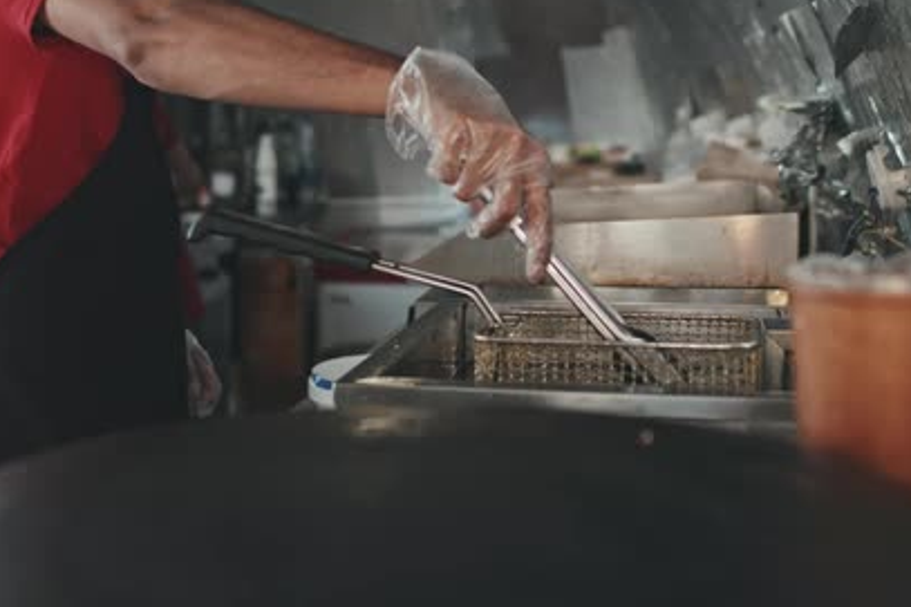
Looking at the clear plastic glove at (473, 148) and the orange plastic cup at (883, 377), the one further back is the clear plastic glove.
